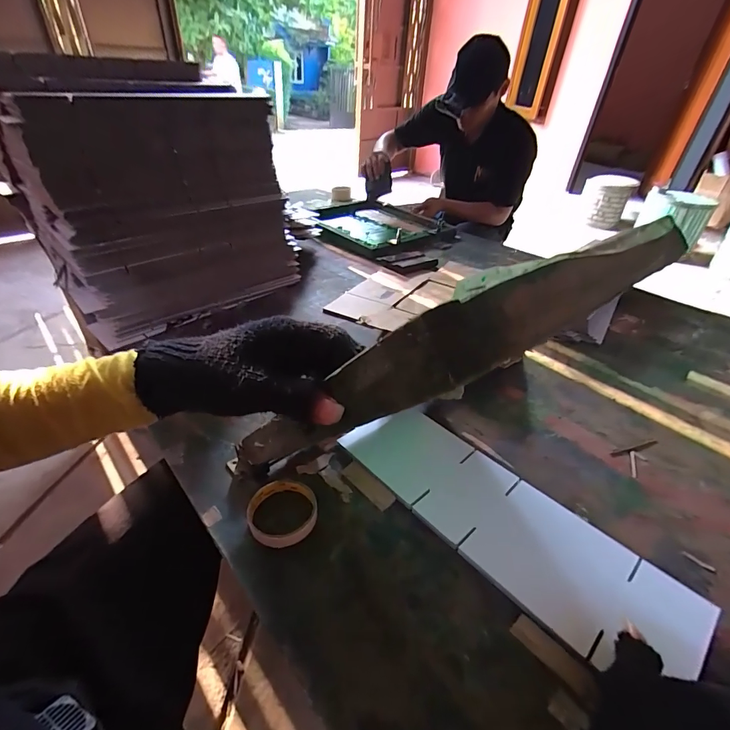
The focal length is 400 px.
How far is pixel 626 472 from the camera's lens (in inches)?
22.66

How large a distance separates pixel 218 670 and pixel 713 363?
3.886ft

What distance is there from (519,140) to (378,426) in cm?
132.9

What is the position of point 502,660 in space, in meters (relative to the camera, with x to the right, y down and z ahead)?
(0.130, 0.279, 0.373)

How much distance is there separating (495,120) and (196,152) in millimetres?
1095

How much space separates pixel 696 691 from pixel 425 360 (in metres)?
0.383

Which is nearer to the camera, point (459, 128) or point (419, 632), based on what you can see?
point (419, 632)

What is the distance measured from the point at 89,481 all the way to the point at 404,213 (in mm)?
1427

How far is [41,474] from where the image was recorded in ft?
3.875

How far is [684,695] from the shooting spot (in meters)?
0.322

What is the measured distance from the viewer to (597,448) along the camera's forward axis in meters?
0.602

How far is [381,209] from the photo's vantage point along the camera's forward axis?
63.34 inches

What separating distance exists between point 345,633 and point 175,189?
797 mm

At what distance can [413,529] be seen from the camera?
47.7 centimetres

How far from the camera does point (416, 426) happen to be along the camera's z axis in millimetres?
613

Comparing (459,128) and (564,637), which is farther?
(459,128)

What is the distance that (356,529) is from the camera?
0.474 m

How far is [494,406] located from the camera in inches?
26.54

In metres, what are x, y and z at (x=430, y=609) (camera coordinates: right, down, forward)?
(0.067, 0.250, 0.405)

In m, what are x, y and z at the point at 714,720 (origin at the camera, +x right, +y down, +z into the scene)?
(0.271, 0.277, 0.307)

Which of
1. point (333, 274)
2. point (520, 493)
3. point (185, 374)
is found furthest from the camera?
point (333, 274)

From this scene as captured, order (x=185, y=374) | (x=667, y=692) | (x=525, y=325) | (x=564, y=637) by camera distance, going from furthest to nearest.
(x=564, y=637) → (x=667, y=692) → (x=185, y=374) → (x=525, y=325)

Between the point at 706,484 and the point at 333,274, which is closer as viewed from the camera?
the point at 706,484
